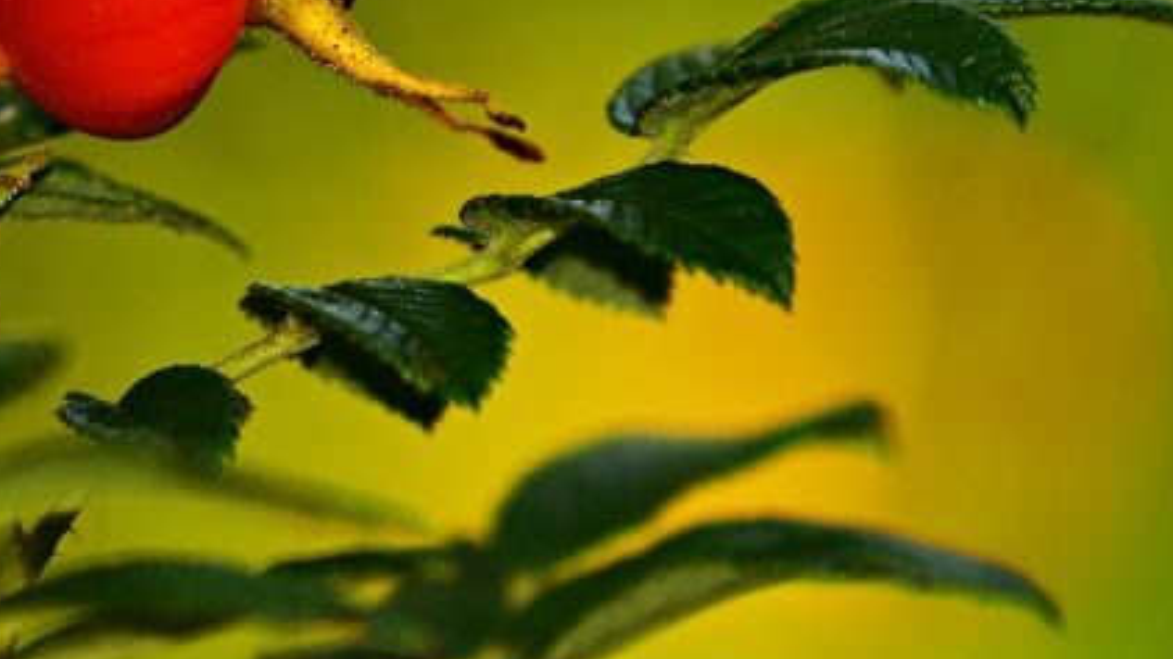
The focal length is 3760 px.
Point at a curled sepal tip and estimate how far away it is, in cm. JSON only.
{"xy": [379, 70], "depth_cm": 24.7}
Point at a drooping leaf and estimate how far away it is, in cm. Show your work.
Location: (735, 574)
Opposite edges: (507, 629), (1035, 585)
Size in pixels = √((1035 − 507)² + (629 − 585)²) = 530 px
Physical size ≈ 3.5 cm
Depth = focal length × physical size / size in pixels = 3760 × 3.5 / 530 = 24.8 cm
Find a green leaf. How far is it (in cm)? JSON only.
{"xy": [888, 45], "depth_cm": 23.0}
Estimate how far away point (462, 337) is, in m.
0.215
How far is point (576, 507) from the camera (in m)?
0.281
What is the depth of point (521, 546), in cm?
27.8
